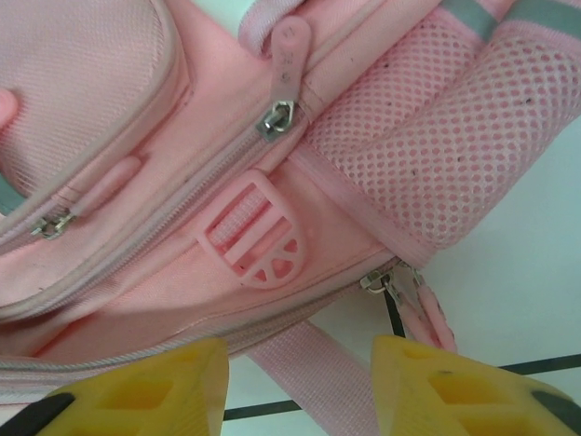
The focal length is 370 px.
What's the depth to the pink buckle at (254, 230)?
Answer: 126 mm
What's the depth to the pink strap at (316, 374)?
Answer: 142 mm
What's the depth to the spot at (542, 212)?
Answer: 138 mm
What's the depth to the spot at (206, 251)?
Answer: 129 mm
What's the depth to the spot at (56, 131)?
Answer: 138 mm
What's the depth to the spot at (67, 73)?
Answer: 143 mm
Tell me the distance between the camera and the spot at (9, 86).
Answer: 148 mm
